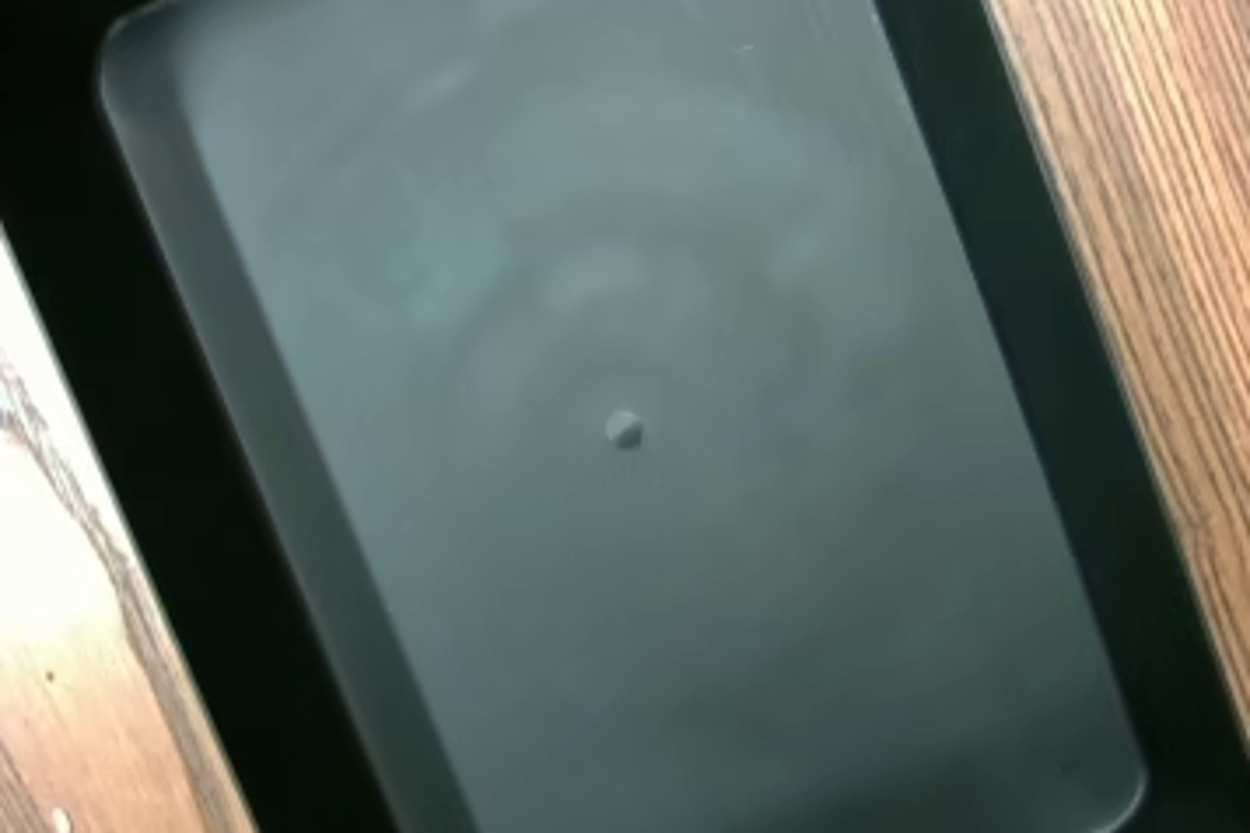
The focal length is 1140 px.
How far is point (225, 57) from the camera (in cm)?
24.9
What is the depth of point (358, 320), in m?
0.25
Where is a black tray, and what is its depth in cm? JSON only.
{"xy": [572, 327], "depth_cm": 25.2}
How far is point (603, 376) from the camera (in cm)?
25.3
